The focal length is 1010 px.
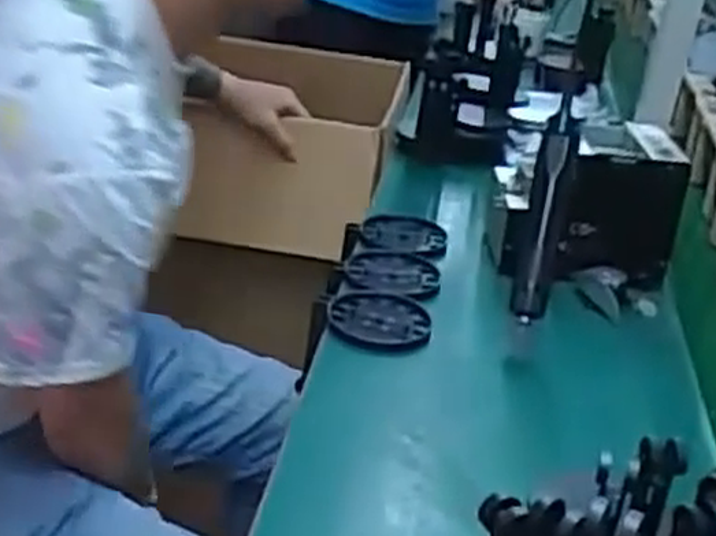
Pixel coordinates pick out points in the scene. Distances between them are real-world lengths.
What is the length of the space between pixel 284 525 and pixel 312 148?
0.715 metres

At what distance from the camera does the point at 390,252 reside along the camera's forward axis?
1.117 meters

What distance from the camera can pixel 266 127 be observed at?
133.3cm

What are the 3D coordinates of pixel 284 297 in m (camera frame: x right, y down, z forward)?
(-0.104, 0.041, 1.411)

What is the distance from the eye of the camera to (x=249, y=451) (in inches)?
48.22

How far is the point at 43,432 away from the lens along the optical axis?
0.915m

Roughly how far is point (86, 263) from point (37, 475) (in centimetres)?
26.6

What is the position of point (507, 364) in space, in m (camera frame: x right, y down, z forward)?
(0.138, 0.090, 0.937)

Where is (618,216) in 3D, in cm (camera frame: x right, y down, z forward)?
(27.8, -5.4, 109.0)

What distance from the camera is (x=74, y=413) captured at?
895 millimetres

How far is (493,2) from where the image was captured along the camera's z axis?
200.4 centimetres

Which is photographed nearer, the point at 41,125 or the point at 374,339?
the point at 41,125

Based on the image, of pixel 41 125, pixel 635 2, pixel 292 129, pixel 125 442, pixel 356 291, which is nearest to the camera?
pixel 41 125

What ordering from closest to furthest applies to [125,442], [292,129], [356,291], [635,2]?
[125,442] → [356,291] → [292,129] → [635,2]

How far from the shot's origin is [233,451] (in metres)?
1.213

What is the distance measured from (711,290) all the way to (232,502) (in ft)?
2.056

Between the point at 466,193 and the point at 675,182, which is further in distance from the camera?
the point at 466,193

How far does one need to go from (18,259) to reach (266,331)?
678mm

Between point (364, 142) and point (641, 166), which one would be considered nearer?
point (641, 166)

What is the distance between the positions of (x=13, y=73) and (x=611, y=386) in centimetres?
57.5

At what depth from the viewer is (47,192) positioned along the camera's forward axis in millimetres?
729

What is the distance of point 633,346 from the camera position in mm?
952

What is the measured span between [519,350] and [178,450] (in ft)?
1.496
